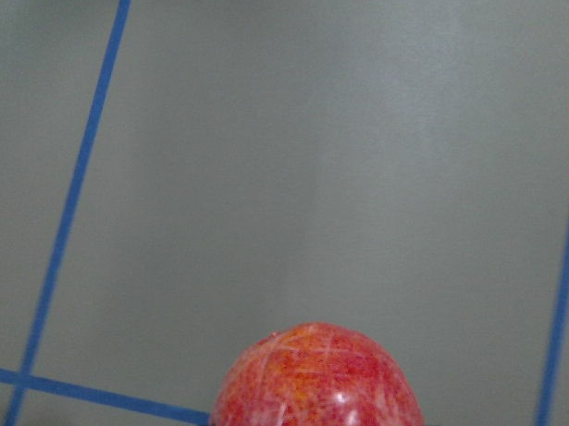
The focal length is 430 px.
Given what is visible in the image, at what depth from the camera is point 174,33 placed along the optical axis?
1.211 ft

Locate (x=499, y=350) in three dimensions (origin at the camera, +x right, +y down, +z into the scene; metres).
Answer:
(0.164, 0.105, 0.327)

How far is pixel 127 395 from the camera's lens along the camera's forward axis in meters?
0.331

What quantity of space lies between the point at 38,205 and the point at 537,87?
1.397 feet

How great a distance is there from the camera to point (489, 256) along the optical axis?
13.28 inches

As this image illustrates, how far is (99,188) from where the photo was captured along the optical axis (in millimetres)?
353

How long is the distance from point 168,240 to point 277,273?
0.301 feet

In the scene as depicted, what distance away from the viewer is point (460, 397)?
32.4 cm

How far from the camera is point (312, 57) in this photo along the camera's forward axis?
14.28 inches

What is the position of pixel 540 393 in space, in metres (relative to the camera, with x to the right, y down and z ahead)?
(0.193, 0.136, 0.322)

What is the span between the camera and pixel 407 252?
1.114 feet

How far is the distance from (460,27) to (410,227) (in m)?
0.179

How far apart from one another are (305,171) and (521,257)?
18.3 centimetres

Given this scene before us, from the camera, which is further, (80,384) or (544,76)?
(544,76)

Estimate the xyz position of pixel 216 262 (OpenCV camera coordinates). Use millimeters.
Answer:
(-55, 40, 343)

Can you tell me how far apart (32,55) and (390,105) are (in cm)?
31.4

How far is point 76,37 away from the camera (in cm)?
37.1

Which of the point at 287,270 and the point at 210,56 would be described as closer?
the point at 287,270

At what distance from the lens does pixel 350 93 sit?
0.358 metres

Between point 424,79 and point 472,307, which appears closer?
point 472,307

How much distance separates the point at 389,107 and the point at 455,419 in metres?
0.248
